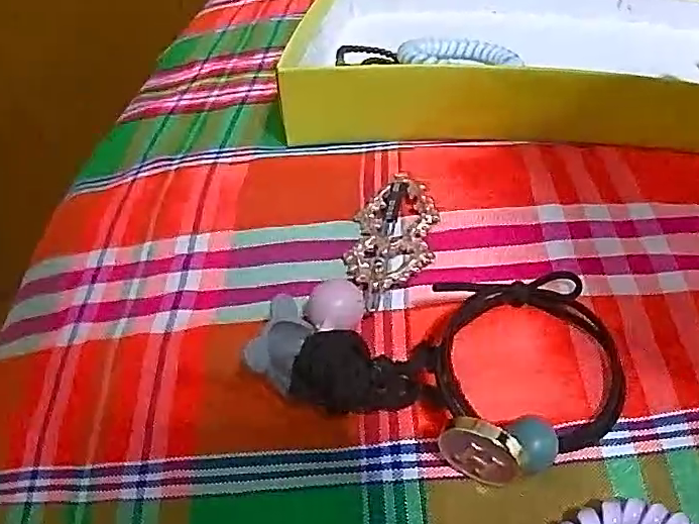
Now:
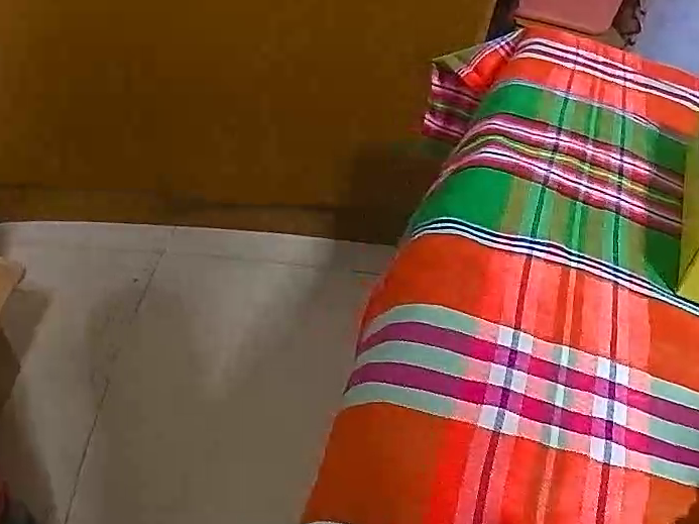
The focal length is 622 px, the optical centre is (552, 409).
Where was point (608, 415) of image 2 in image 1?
[180, 286]
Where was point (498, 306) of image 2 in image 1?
[94, 236]
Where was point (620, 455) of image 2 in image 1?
[185, 319]
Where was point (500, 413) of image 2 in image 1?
[76, 328]
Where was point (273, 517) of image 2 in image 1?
out of view
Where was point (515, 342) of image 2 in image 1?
[101, 260]
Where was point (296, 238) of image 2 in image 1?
hidden
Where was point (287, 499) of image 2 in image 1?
hidden
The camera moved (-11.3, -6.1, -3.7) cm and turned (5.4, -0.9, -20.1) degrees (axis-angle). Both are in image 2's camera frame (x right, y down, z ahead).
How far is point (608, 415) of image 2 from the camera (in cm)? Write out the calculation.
In image 1: (180, 286)
Lens distortion: too large to triangulate
Depth by eye ≈ 20.7 cm
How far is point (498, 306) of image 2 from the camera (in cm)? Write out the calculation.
In image 1: (94, 236)
Lens distortion: too large to triangulate
Depth by eye ≈ 21.8 cm
